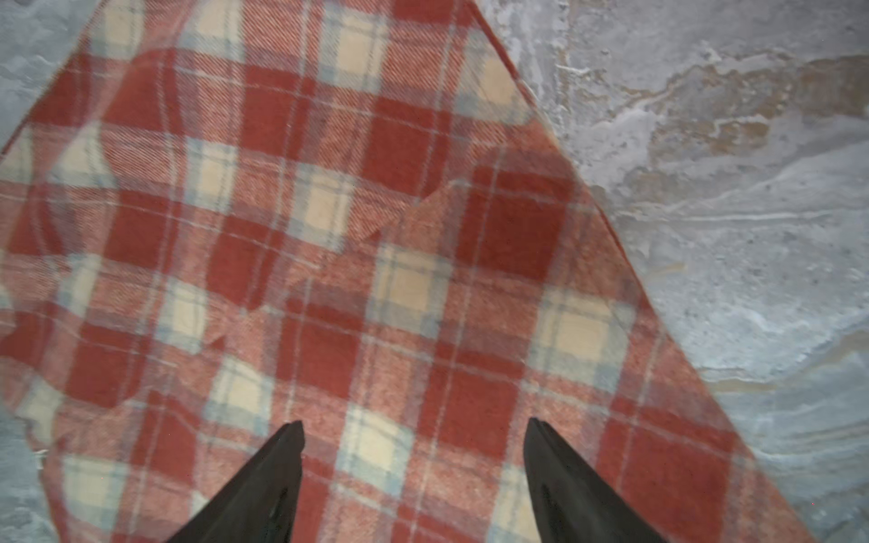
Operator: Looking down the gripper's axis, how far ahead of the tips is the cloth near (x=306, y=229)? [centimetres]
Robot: 11.9cm
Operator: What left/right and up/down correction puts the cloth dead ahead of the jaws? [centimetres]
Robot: Left: 7.4cm, then up: 2.3cm
